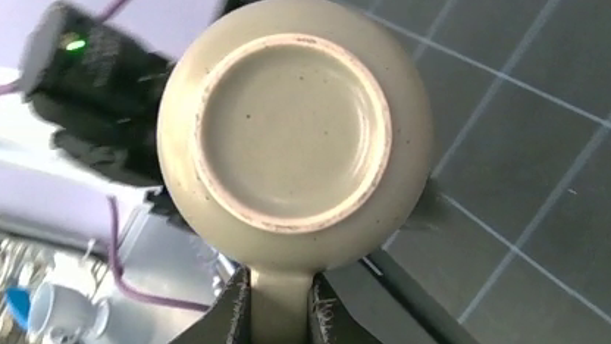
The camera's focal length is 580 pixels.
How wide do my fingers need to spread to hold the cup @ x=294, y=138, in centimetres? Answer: 5.5 centimetres
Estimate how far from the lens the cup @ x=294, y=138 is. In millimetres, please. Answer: 114 millimetres
